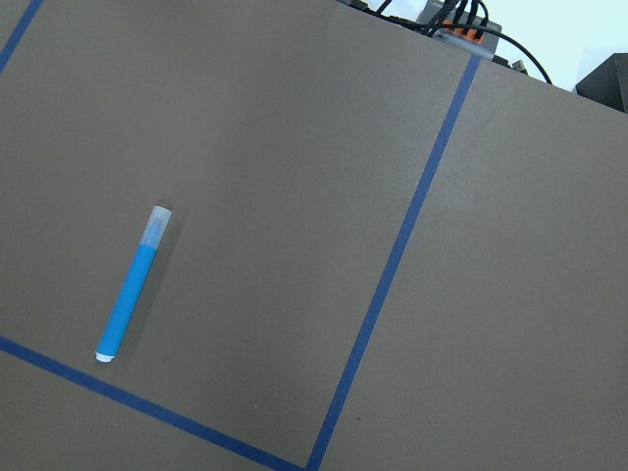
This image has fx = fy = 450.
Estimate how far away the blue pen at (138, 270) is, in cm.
36.3
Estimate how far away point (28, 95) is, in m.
0.408
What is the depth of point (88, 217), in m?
0.391
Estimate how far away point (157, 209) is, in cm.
38.6
